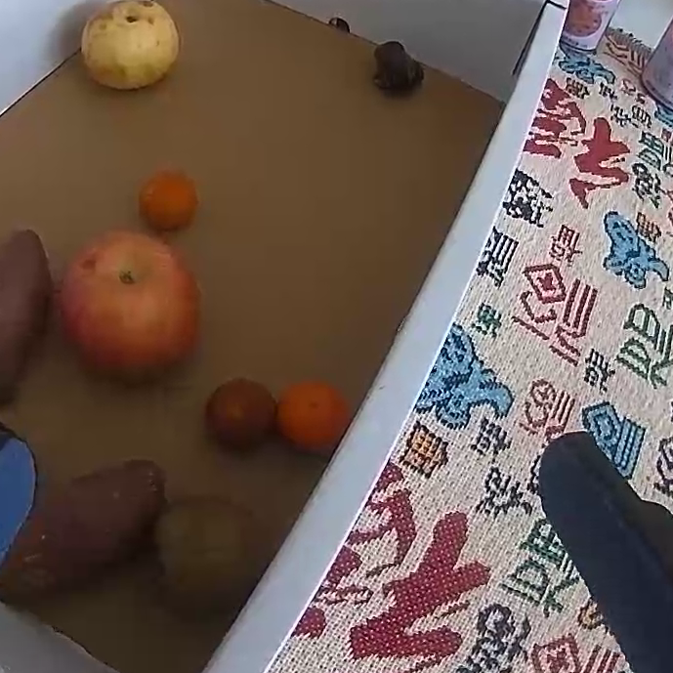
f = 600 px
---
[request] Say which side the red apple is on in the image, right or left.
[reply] Left.
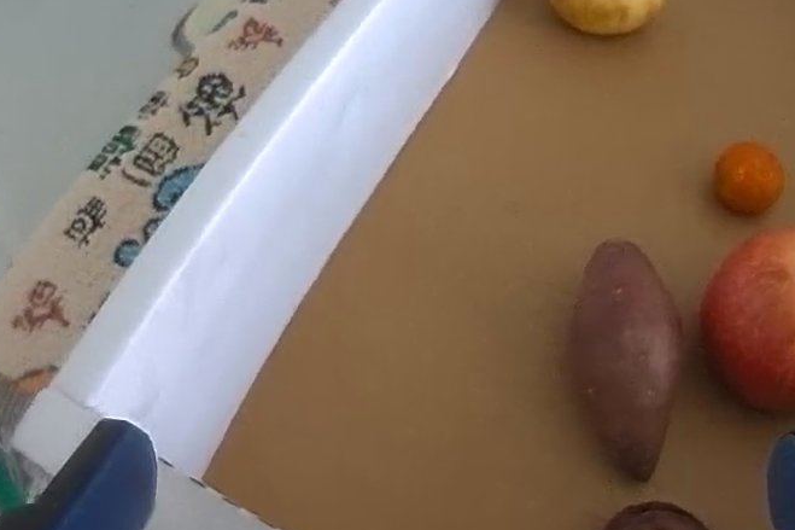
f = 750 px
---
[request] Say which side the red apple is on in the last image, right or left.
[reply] Right.
